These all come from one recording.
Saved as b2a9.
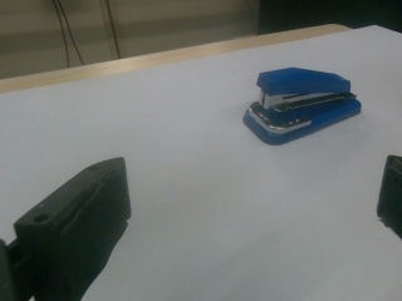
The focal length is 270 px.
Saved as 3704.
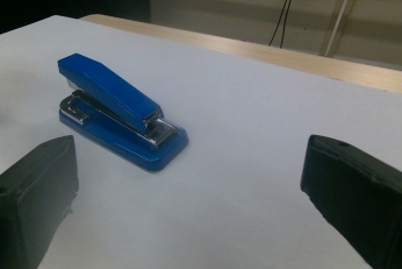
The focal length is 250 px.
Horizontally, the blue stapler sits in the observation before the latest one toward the right.
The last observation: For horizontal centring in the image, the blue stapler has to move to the right.
